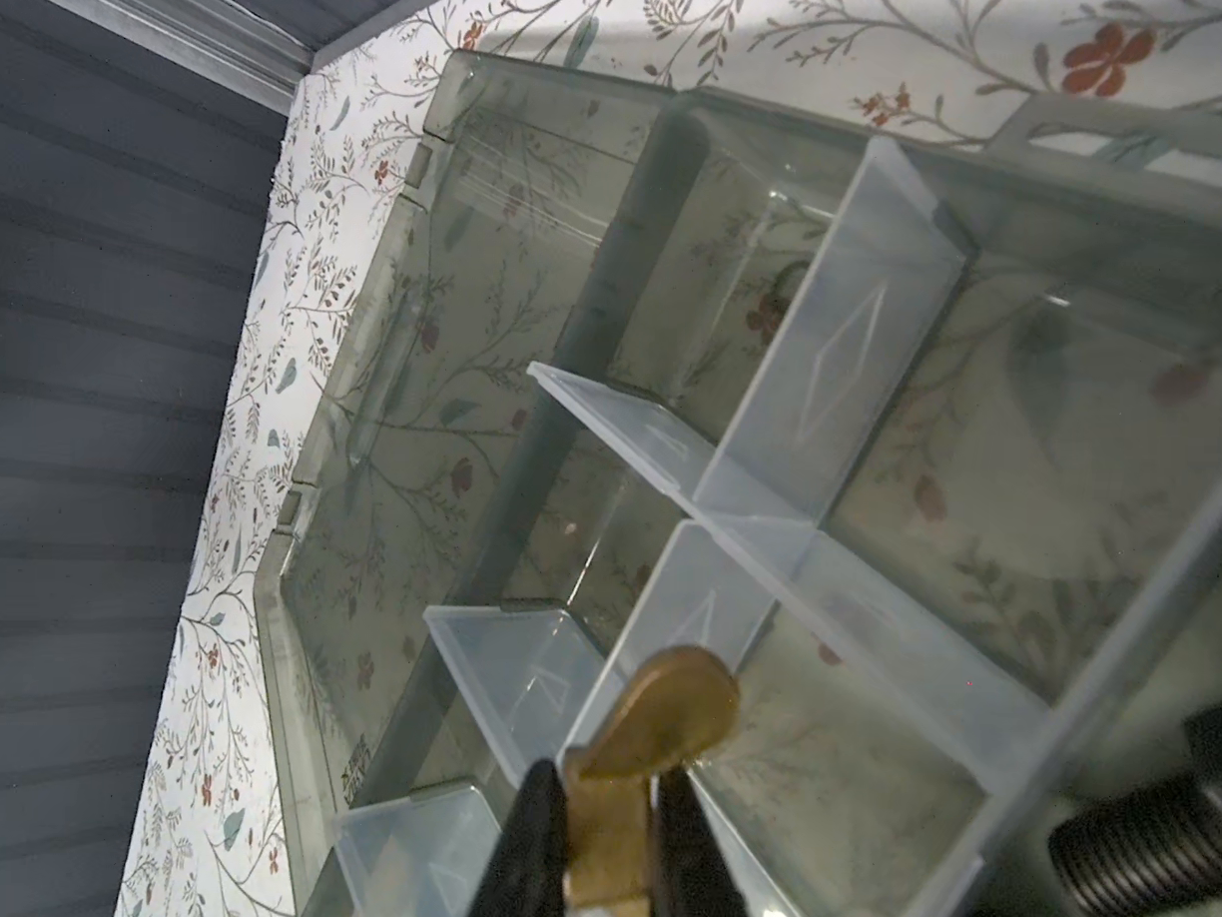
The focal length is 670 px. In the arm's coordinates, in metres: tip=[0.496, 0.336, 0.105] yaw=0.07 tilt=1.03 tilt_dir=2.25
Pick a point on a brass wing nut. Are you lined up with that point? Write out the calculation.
Brass wing nut: pixel (661, 702)
Going straight down, the gripper lands at: (863, 737)
Offset right in the image ≈ 0.013 m, after correcting for the viewing angle (in raw pixels, the point is left of the landing spot)
Offset up in the image ≈ 0.012 m
Image right, in the arm's axes = (cos(yaw), sin(yaw)) = (cos(0.07), sin(0.07)) = (0.998, 0.070)
Image up, in the arm's axes = (-sin(yaw), cos(yaw)) = (-0.070, 0.998)
Move = offset right * image right + offset up * image up = 0.013 * (0.998, 0.070) + 0.012 * (-0.070, 0.998) = (0.012, 0.013) m
New position = tip + move = (0.496, 0.336) + (0.012, 0.013) = (0.508, 0.349) m
Distance to move = sqrt(0.012^2 + 0.013^2) = 0.018 m
Lined up (within 0.02 m)? 0.018 < 0.02, so yes
